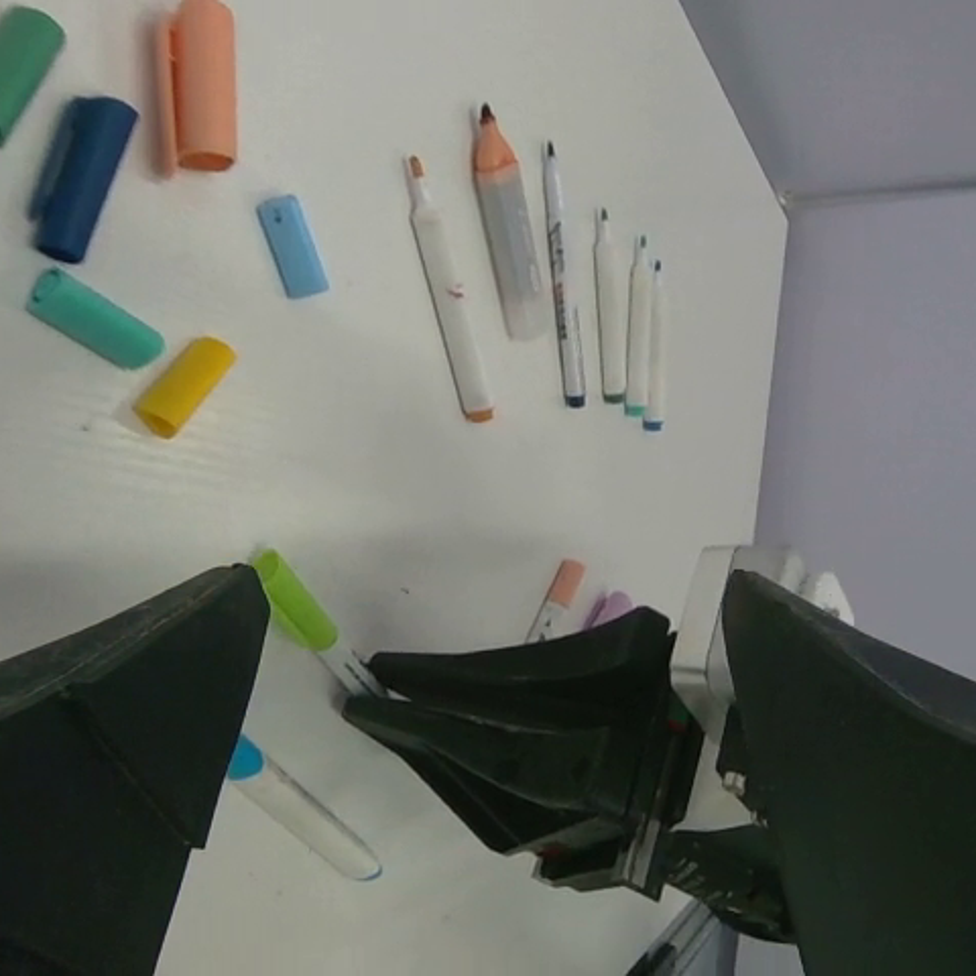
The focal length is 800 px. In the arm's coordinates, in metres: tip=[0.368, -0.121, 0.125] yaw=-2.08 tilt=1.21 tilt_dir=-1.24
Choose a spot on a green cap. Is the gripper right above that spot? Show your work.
Green cap: pixel (293, 598)
Where the gripper would land: (106, 526)
Error right in the image ≈ 0.056 m
Error up in the image ≈ -0.029 m
Image right, in the arm's axes = (cos(yaw), sin(yaw)) = (cos(-2.08), sin(-2.08)) = (-0.487, -0.873)
Image up, in the arm's axes = (-sin(yaw), cos(yaw)) = (0.873, -0.487)
Move = error right × image right + error up × image up = 0.056 × (-0.487, -0.873) + (-0.029) × (0.873, -0.487) = (-0.053, -0.035) m
Goal = tip + move = (0.368, -0.121) + (-0.053, -0.035) = (0.315, -0.156) m
Distance to move = √((-0.053)² + (-0.035)²) = 0.064 m
Lined up (within 0.02 m)? 0.064 ≥ 0.02, so no
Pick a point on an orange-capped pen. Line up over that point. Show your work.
Orange-capped pen: pixel (560, 594)
Where the gripper would land: (106, 526)
Error right in the image ≈ 0.258 m
Error up in the image ≈ -0.071 m
Image right, in the arm's axes = (cos(yaw), sin(yaw)) = (cos(-2.08), sin(-2.08)) = (-0.487, -0.873)
Image up, in the arm's axes = (-sin(yaw), cos(yaw)) = (0.873, -0.487)
Move = error right × image right + error up × image up = 0.258 × (-0.487, -0.873) + (-0.071) × (0.873, -0.487) = (-0.188, -0.191) m
Goal = tip + move = (0.368, -0.121) + (-0.188, -0.191) = (0.180, -0.312) m
Distance to move = √((-0.188)² + (-0.191)²) = 0.268 m
Already lined up (within 0.02 m)? 0.268 ≥ 0.02, so no
